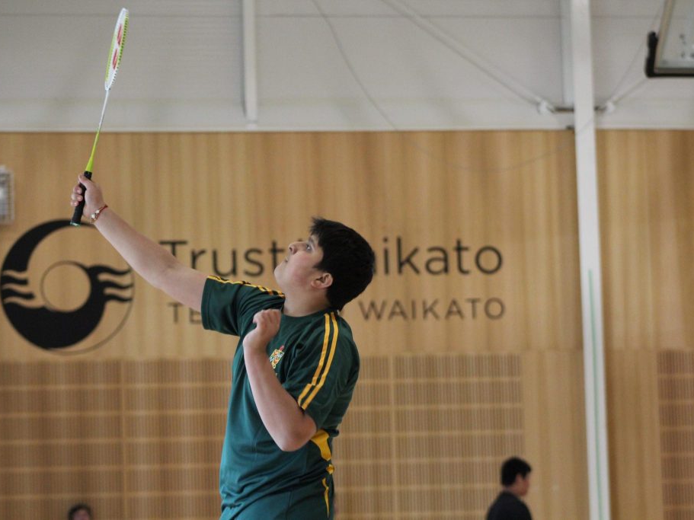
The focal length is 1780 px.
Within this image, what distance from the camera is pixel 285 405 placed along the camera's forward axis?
5.34 meters

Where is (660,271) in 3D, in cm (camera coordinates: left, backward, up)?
(-303, -1727, -11)

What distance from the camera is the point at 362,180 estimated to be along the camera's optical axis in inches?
669

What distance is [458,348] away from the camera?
16.9 m

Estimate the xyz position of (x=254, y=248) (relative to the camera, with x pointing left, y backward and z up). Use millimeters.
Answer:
(863, -16707, 107)

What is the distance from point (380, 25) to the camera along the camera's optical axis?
17342 mm

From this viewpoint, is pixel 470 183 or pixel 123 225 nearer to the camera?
pixel 123 225

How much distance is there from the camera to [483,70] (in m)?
17.5

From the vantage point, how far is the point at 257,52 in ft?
55.8

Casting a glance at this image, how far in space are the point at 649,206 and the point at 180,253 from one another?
15.0ft

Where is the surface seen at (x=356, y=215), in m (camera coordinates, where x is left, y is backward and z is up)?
(-0.09, -16.91, 0.42)

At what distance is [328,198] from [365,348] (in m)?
1.46

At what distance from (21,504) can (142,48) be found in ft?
14.5

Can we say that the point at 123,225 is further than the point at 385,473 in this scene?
No

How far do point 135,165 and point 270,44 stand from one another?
1.76 metres

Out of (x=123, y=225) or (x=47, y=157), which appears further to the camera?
(x=47, y=157)

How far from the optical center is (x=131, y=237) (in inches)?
260

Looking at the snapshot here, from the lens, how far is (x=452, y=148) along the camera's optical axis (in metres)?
17.2

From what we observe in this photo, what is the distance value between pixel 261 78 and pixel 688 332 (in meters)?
4.78

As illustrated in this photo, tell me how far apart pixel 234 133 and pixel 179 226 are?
3.37 feet

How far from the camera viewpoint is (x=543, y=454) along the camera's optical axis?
16773mm
